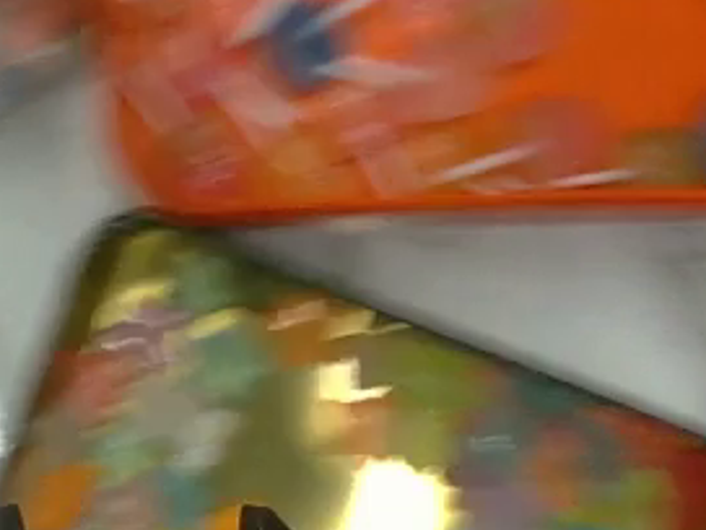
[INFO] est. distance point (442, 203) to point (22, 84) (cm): 11
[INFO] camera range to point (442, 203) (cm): 26
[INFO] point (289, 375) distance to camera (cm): 27
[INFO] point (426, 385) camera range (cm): 28
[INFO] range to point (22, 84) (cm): 26
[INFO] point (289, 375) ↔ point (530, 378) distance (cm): 6
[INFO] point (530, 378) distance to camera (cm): 28
